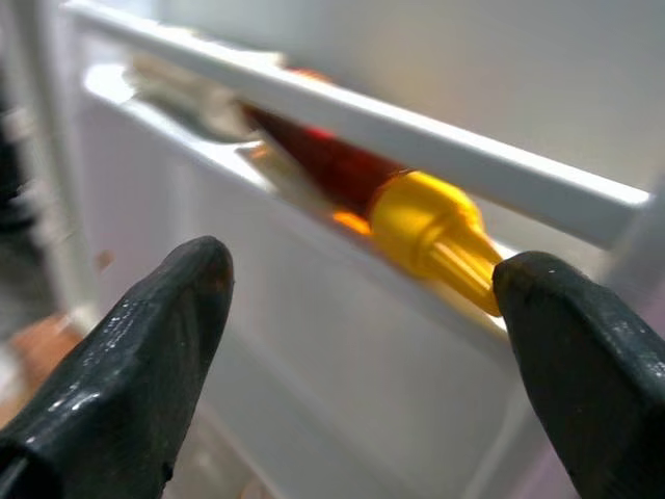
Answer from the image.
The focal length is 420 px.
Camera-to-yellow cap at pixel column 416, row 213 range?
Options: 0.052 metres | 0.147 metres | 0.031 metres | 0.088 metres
0.147 metres
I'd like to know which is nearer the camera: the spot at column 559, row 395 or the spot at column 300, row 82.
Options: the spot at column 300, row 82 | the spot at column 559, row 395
the spot at column 559, row 395
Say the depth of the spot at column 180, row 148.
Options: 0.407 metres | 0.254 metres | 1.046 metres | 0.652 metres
0.254 metres
